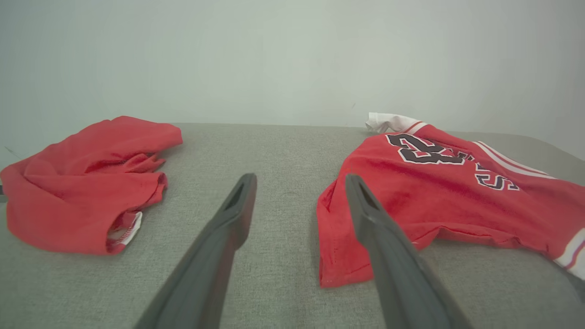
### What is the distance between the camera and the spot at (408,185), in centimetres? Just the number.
26.5

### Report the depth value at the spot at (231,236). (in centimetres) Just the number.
7.4

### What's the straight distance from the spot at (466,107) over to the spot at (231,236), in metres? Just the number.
0.857

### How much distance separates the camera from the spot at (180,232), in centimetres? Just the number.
22.0

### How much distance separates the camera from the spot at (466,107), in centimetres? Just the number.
68.7

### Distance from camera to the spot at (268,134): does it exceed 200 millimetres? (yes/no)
Yes.

